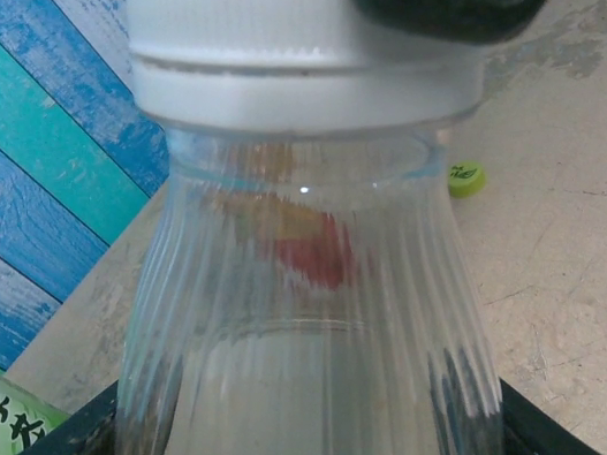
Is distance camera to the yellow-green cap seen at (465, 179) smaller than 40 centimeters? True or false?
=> True.
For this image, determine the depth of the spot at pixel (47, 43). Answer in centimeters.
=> 57.3
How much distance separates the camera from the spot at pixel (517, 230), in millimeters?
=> 293
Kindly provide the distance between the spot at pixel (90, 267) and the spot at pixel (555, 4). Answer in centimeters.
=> 64.1
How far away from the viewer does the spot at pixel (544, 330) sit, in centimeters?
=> 23.9
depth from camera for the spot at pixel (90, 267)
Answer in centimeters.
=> 60.4
